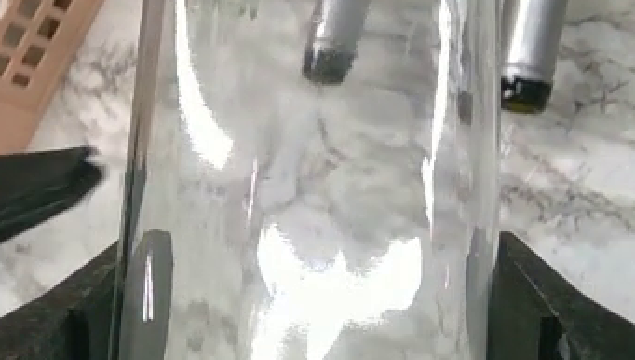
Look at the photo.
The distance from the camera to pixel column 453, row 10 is 125 mm.
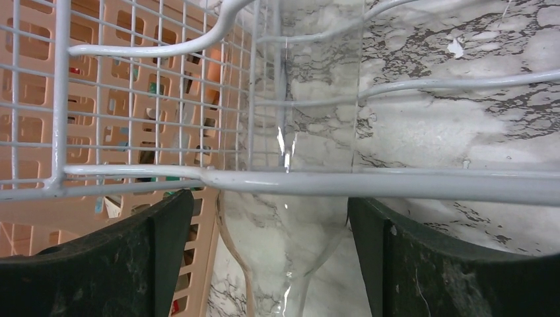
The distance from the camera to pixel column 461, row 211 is 135 mm.
